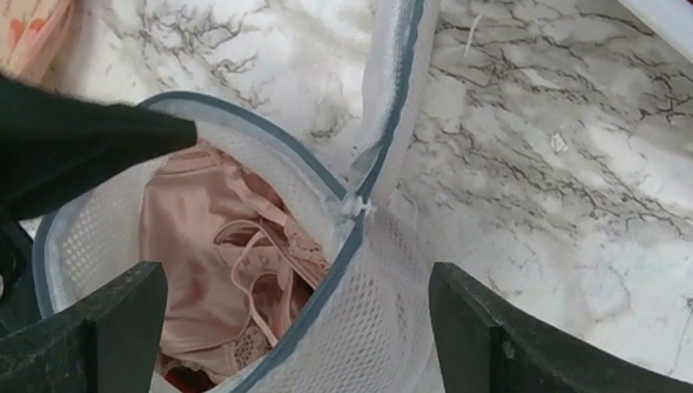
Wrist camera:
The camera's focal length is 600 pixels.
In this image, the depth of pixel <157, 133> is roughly 8.9 inches.
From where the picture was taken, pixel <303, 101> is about 14.9 inches away.
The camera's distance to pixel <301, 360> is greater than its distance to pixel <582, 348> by 6.1 inches.
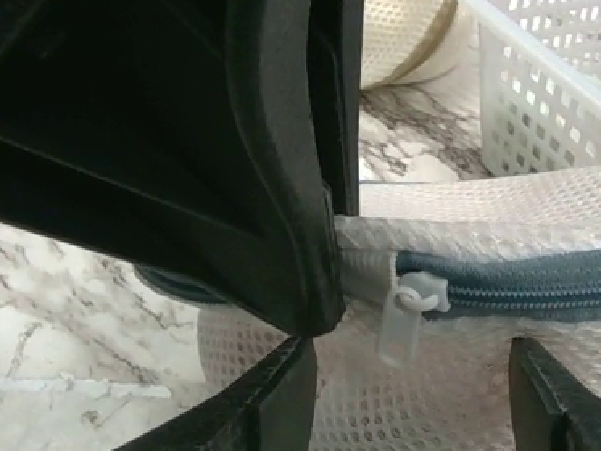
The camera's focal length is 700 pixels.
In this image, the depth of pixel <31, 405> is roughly 10.7 inches.
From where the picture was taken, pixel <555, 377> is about 4.3 inches away.
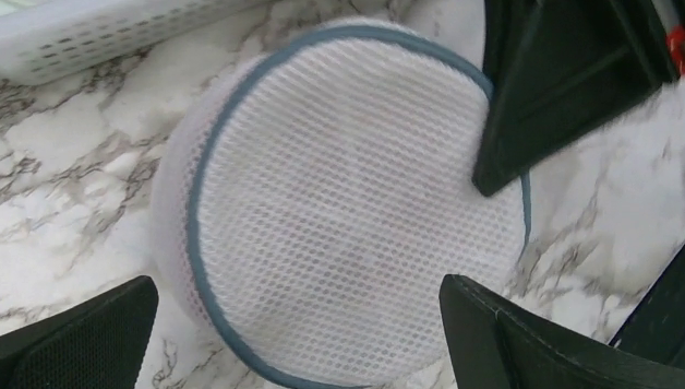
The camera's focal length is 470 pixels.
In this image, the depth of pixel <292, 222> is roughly 7.9 inches.
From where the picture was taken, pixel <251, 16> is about 13.6 inches away.
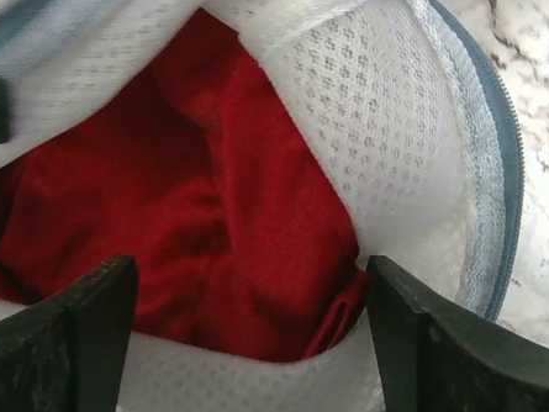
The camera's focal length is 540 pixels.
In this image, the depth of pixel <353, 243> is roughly 5.2 inches.
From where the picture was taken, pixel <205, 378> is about 5.4 inches away.
